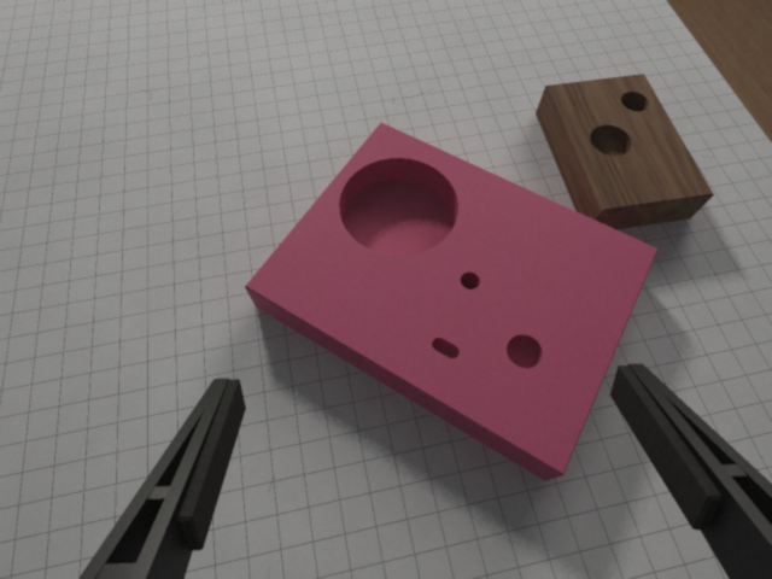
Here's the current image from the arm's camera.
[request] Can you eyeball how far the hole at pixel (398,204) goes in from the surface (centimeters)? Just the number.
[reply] 1.4
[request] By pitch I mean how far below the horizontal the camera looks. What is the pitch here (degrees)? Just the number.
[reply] 64
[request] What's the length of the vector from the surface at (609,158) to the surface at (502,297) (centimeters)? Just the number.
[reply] 8.6
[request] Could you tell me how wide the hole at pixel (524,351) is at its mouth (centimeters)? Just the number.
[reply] 1.2
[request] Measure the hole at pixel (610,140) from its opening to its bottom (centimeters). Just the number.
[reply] 0.7
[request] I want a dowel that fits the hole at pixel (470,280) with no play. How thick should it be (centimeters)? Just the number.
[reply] 0.7
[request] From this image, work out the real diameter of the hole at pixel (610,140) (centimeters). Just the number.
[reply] 1.8
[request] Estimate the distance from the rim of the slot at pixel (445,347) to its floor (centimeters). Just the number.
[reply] 0.5
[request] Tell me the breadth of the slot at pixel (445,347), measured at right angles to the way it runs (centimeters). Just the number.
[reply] 0.5
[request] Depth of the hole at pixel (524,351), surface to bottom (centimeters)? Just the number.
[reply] 0.7
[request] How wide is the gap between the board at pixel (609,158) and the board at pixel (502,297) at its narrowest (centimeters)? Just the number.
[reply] 0.7
